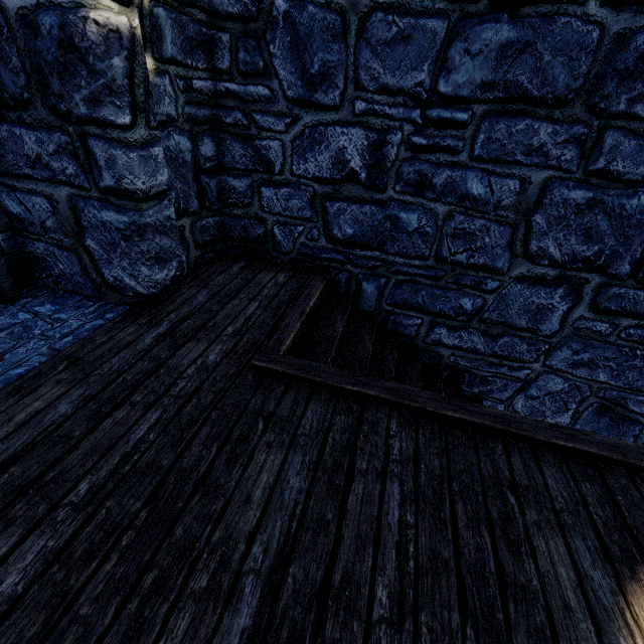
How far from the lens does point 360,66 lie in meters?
2.95

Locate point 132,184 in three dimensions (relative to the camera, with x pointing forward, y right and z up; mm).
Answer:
(2402, -1415, 1025)

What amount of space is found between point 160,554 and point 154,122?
9.11 feet

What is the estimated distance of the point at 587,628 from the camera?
135 centimetres

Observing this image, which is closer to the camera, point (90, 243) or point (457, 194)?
point (90, 243)

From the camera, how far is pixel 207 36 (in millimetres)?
2998

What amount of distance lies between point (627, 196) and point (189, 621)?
14.3 feet

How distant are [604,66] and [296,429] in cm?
366

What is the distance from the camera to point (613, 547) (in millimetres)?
1635

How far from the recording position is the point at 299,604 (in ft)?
4.32

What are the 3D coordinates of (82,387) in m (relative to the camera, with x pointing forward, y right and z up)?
(2.13, -1.59, -0.44)

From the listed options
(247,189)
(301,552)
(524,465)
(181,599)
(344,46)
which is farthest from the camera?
(247,189)

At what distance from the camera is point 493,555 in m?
1.54

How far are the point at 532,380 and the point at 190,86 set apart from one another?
16.6 feet

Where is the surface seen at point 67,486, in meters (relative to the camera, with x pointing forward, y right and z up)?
(1.60, -1.27, -0.82)

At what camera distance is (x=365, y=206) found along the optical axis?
11.7 feet

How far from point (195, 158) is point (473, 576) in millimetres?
3988

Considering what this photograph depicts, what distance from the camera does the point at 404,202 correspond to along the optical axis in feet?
11.3

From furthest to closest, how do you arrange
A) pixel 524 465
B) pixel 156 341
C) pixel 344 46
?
1. pixel 344 46
2. pixel 156 341
3. pixel 524 465

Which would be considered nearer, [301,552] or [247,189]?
[301,552]

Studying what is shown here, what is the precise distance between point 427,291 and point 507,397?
1918mm

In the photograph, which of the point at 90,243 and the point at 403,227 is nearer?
the point at 90,243

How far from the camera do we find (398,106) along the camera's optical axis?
3025mm
